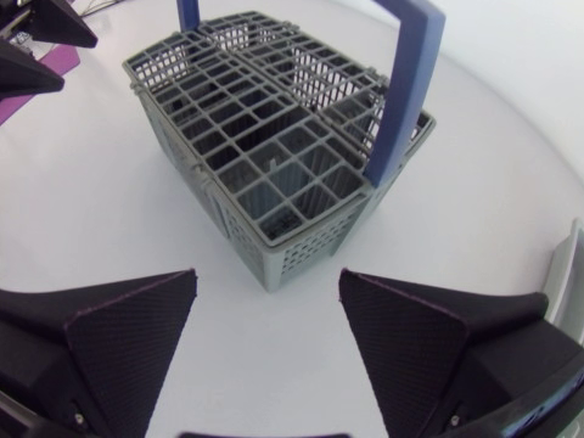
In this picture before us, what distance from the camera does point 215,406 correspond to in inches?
7.09

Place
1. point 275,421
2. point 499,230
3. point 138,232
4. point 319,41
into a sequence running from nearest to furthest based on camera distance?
point 275,421 → point 319,41 → point 138,232 → point 499,230

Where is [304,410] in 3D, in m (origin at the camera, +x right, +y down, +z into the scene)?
(0.013, 0.155, 0.184)

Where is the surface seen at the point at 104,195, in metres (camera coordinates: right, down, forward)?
(-0.207, -0.024, 0.254)

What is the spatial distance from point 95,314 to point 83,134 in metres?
0.38

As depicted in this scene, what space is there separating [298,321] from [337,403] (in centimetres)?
8.0

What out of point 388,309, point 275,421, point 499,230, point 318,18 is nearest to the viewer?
point 388,309

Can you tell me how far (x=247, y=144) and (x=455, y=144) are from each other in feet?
1.01

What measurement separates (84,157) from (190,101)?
229 millimetres

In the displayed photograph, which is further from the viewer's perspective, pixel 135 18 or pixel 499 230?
pixel 135 18

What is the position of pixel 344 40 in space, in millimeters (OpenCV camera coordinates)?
(102, -320, 420)

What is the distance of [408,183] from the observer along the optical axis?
0.29 metres

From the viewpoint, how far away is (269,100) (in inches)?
6.32

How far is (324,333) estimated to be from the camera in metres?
0.21

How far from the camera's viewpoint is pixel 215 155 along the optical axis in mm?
145

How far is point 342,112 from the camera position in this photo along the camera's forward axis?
17.0 centimetres

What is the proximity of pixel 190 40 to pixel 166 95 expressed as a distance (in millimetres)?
69

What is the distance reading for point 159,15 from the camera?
46.7 cm

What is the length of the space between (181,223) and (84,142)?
0.678ft

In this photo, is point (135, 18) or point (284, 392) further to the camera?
point (135, 18)

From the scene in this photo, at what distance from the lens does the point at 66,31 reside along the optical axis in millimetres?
137

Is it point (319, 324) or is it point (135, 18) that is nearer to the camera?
point (319, 324)

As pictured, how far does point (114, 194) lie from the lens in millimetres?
256
